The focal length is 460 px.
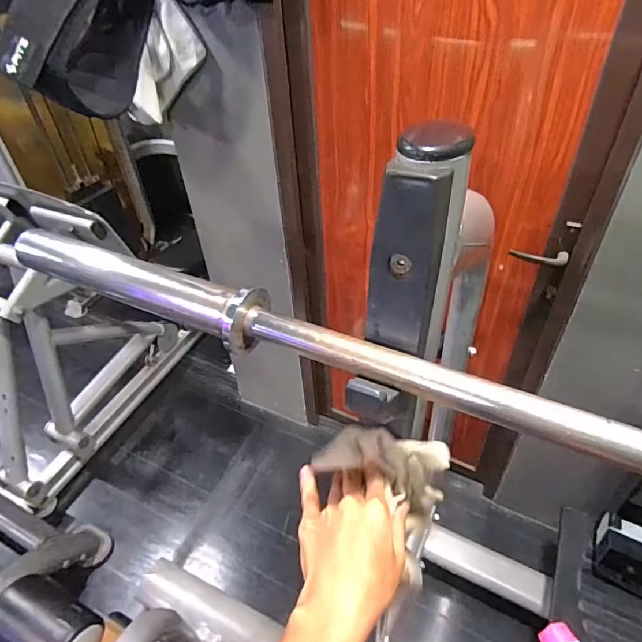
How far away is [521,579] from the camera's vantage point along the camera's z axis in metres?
1.21

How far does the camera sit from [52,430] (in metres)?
1.63

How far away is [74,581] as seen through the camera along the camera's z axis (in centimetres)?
137.5

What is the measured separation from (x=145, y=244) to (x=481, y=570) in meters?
2.16

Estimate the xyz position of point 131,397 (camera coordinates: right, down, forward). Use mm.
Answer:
(-719, 287, 1776)

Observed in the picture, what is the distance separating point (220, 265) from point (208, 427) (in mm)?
681

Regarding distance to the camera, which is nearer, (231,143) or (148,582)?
(231,143)

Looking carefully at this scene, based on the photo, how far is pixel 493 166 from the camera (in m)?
0.86

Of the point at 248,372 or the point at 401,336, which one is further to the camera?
the point at 248,372

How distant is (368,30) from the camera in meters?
0.82

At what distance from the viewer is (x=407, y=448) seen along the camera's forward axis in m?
0.45

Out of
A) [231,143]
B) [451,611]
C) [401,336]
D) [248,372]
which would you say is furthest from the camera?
[248,372]

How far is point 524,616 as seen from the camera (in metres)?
1.19

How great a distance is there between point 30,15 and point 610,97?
92.6 centimetres

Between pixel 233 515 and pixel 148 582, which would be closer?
pixel 148 582

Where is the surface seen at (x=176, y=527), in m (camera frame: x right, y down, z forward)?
(-0.457, 0.654, 1.507)

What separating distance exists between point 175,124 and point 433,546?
4.245 feet

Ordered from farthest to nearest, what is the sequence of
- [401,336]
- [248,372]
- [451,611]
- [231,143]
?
[248,372]
[451,611]
[231,143]
[401,336]

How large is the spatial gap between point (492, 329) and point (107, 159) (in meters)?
2.08

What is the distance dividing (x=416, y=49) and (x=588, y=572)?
3.851ft

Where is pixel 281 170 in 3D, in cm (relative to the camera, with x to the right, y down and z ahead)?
(-9.2, -35.5, 105.7)

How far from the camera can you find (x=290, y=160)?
105.2 cm

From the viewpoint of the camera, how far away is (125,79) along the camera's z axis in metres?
0.97
